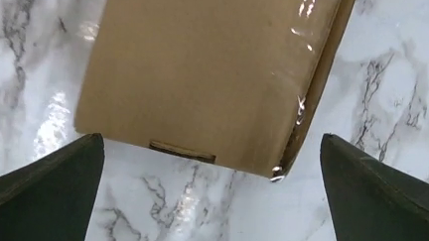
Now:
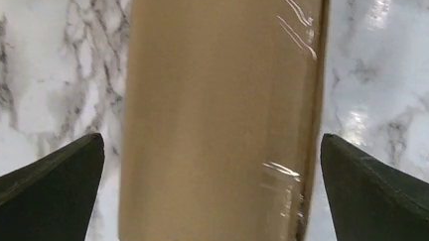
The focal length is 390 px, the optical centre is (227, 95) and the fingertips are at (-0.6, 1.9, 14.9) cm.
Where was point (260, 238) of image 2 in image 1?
[251, 151]
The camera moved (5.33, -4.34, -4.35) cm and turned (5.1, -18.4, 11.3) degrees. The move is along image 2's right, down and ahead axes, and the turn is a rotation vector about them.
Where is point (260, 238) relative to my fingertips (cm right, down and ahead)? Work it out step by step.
Match in image 1: (251, 151)
Lens distortion: small
With the camera's turn undone = (251, 151) rotated by (-5.1, 18.4, -11.3) degrees = (401, 174)
Shift in x = 401 - 260 = 141 px
Pixels from centre = 401 - 227 = 174 px
Depth = (focal length * move right - pixels from centre * move ahead) / shift = (390 * 5.33 - 174 * (-4.35)) / 141 = (2078.7 - (-756.9)) / 141 = 2835.6 / 141 = 20.1 cm
Right of the camera = (x - centre x) * depth / focal length = (260 - 227) * 20.1 / 390 = 1.7 cm
Down from the camera = (y - centre y) * depth / focal length = (238 - 95) * 20.1 / 390 = 7.4 cm
From the fingertips = (right, down, depth) - fingertips = (1.7, 7.4, 20.1) - (-0.6, 1.9, 14.9) = (2.3, 5.5, 5.2) cm
Between the fingers? no
